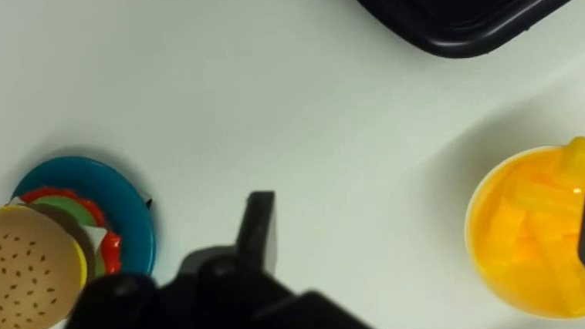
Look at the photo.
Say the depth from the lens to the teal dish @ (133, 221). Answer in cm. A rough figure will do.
33 centimeters.

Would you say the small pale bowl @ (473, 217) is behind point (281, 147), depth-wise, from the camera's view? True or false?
False.

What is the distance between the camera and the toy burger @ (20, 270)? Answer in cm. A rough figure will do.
29 centimeters.

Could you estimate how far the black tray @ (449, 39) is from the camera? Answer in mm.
254 millimeters.

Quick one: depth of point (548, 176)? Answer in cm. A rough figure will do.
25 centimeters.

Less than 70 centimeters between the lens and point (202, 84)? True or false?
True.

